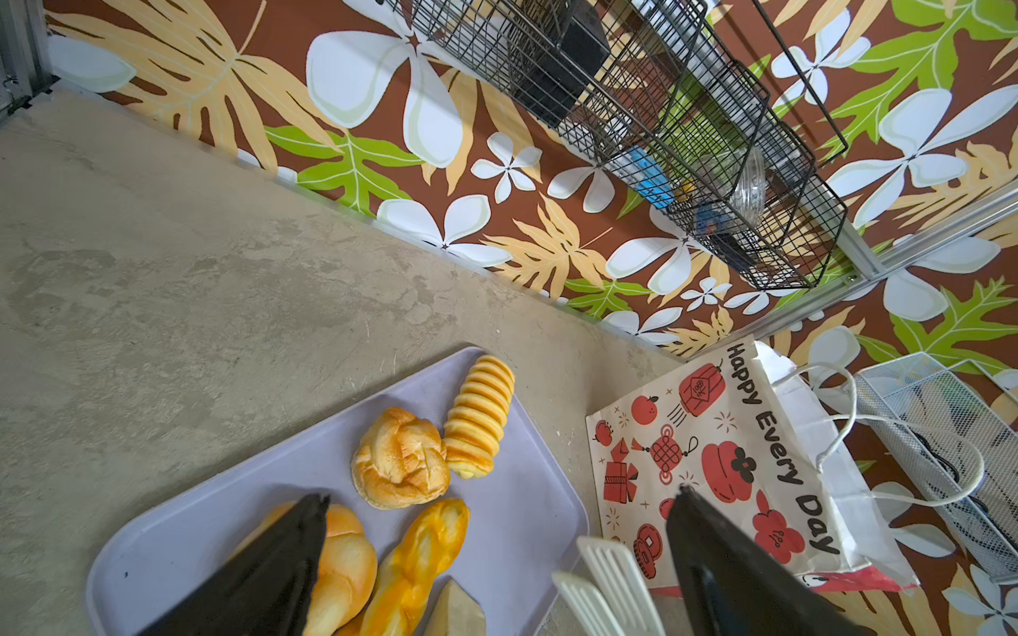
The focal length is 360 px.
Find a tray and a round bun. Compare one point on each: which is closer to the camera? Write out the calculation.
Tray: at (528, 515), depth ~ 41.5 cm
Round bun: at (397, 467), depth ~ 31.4 cm
Comparison: 31.4 < 41.5
Answer: round bun
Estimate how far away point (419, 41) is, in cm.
37.7
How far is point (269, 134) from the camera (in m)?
0.439
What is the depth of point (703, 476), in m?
0.397
